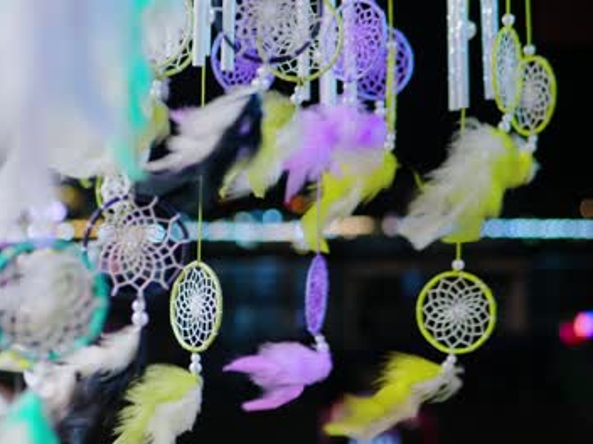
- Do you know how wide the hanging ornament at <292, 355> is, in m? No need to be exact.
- Around 0.05 metres across.
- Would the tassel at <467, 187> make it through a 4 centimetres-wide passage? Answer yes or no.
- no
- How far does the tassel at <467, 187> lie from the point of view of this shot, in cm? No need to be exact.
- 115 centimetres, roughly.
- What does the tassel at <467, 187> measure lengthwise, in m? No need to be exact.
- Somewhere around 0.10 metres.
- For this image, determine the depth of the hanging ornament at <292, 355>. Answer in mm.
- About 1153 millimetres.
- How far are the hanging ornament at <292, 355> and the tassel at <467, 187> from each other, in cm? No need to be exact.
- roughly 17 centimetres
